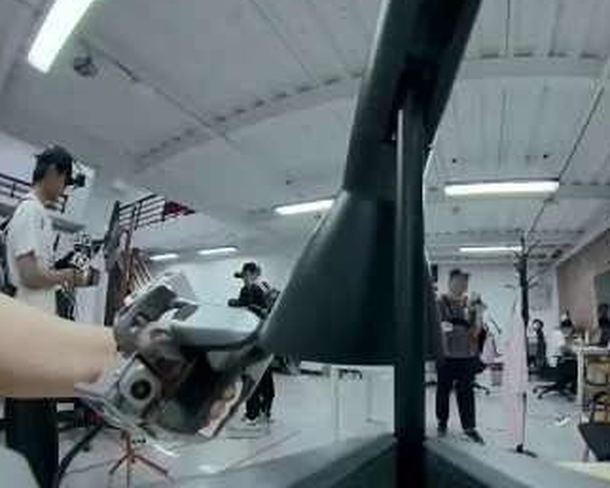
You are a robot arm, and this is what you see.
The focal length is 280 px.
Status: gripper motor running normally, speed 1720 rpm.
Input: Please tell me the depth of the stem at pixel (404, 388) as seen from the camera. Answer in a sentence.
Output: It's about 0.09 m away.
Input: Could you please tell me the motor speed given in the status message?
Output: 1720 rpm
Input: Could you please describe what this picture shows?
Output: A bright indoor workspace with a white ceiling, where a dark cone-shaped object and pole stand in the foreground, an arm wearing a grey device reaches in from the left, and several people are in the background.
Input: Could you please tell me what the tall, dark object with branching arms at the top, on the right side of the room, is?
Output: A coat rack
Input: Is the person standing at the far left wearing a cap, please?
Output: Yes, the person at the far left is wearing a dark cap.
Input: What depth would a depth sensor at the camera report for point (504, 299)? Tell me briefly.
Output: Around 3.61 m.
